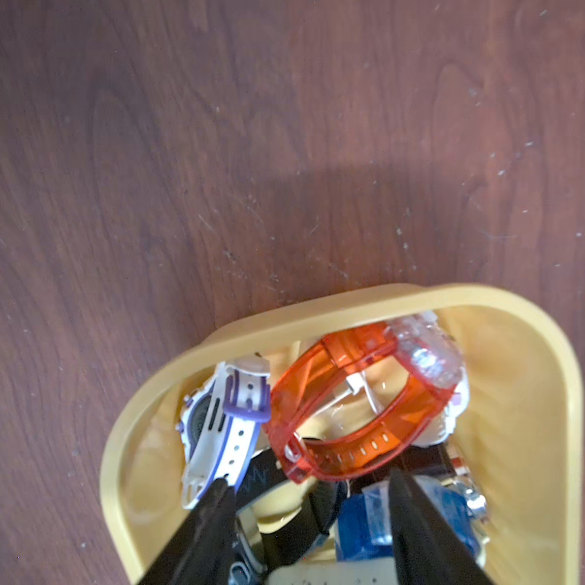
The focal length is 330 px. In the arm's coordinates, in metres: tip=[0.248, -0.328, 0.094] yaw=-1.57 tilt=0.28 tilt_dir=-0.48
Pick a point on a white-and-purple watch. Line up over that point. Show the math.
White-and-purple watch: at (226, 428)
Where the gripper would land: (304, 408)
Offset right in the image ≈ -0.029 m
Offset up in the image ≈ -0.002 m
Image right, in the arm's axes = (cos(yaw), sin(yaw)) = (cos(-1.57), sin(-1.57)) = (0.001, -1.000)
Image up, in the arm's axes = (-sin(yaw), cos(yaw)) = (1.000, 0.001)
Move = offset right × image right + offset up × image up = -0.029 × (0.001, -1.000) + (-0.002) × (1.000, 0.001) = (-0.002, 0.029) m
New position = tip + move = (0.248, -0.328) + (-0.002, 0.029) = (0.246, -0.299) m
Length of the move = √((-0.002)² + 0.029²) = 0.029 m
Already lined up (within 0.02 m)? 0.029 ≥ 0.02, so no
